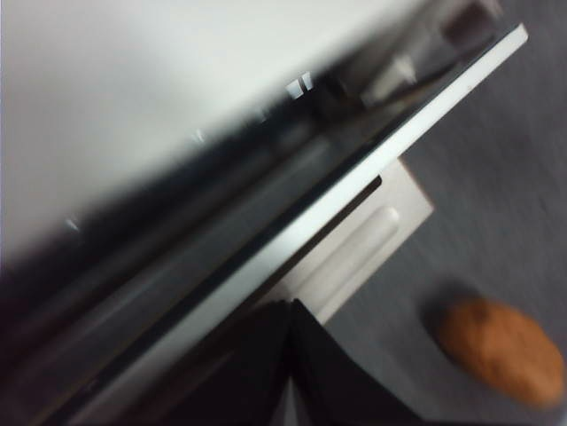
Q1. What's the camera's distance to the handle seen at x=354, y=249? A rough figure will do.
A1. Roughly 12 cm

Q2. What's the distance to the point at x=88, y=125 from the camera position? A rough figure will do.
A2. Roughly 11 cm

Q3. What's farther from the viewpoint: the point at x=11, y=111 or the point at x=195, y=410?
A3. The point at x=11, y=111

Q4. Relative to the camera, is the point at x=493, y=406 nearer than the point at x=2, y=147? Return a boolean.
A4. False

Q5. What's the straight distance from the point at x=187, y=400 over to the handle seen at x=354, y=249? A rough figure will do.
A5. Roughly 7 cm

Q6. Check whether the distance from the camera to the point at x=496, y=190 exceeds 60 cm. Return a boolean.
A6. False

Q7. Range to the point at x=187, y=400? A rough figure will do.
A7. Roughly 7 cm

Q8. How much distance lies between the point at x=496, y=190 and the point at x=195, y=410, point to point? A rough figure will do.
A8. Roughly 37 cm

